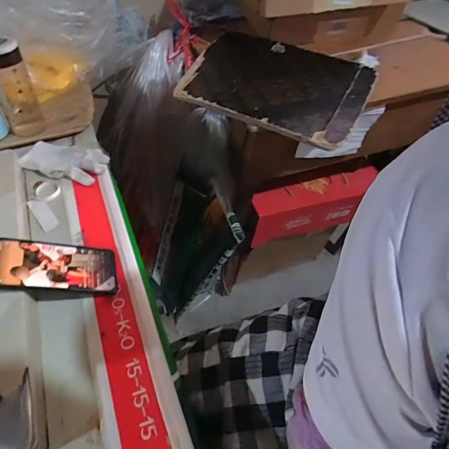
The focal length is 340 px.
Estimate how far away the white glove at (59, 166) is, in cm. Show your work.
Edges: (20, 157), (106, 169)
Real size ≈ 16.7 cm
Size in pixels = √((106 - 20)² + (169 - 157)²) = 87 px
Depth = focal length × real size / size in pixels = 340 × 16.7 / 87 = 65.3 cm
